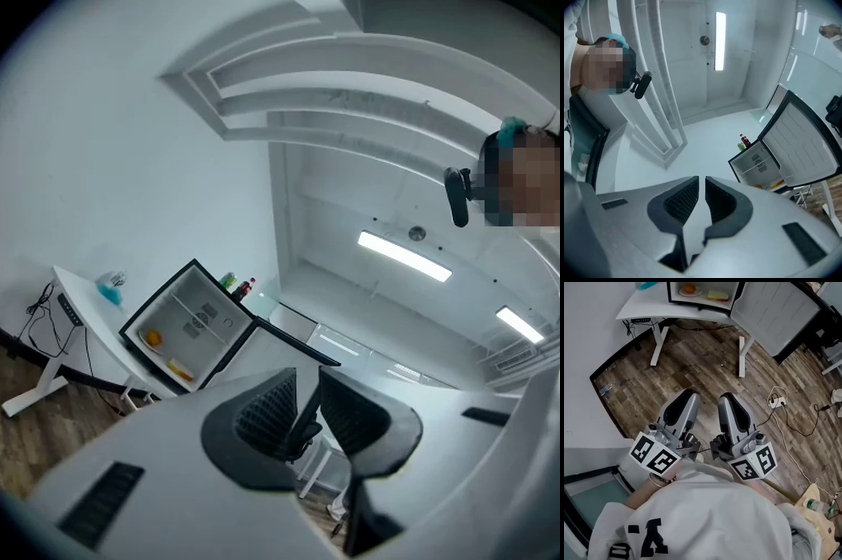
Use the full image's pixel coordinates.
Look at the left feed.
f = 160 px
Operator: does the camera sit more than 2000 mm from the shelf at (197, 313)
Return a boolean.
Robot: False
Operator: Of the spot at (405, 219) and the spot at (329, 145), which one is farther from the camera?
Robot: The spot at (405, 219)
Operator: For this photo, is the spot at (232, 303) or the spot at (212, 151) closer to the camera?
Robot: The spot at (232, 303)
Operator: I'd like the distance from the camera to the spot at (381, 153). Roughly is fine.
Robot: Approximately 576 mm
